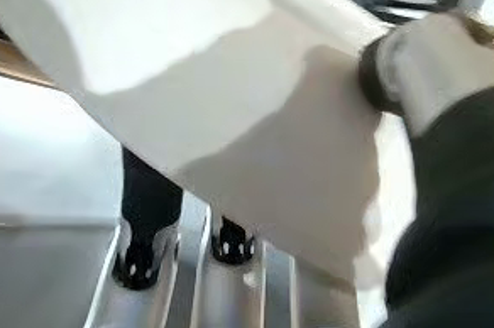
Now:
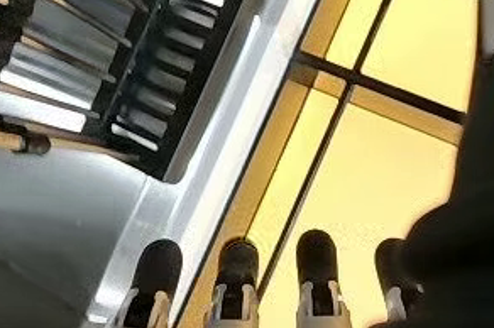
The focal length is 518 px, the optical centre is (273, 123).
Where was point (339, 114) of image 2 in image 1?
out of view
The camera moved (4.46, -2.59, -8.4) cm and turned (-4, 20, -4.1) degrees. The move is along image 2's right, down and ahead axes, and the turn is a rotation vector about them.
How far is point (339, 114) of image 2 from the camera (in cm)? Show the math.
Same point in image 1: out of view, so can't triangulate
Depth ≈ 55.2 cm
